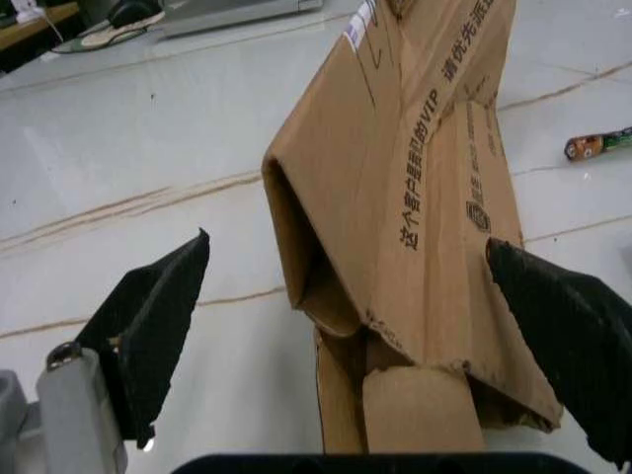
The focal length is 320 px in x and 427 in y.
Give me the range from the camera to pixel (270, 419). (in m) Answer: 0.129m
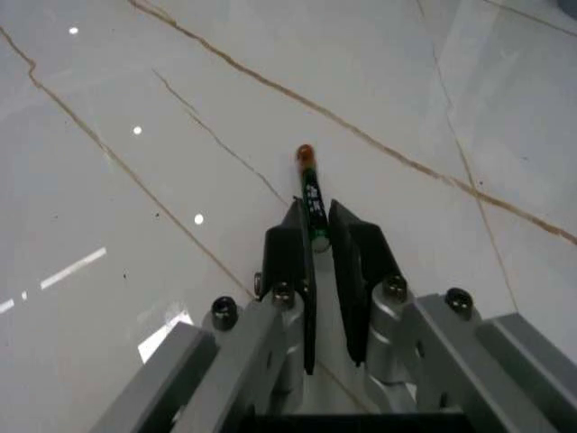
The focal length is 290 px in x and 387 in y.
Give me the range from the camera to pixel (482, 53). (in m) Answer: 0.231m
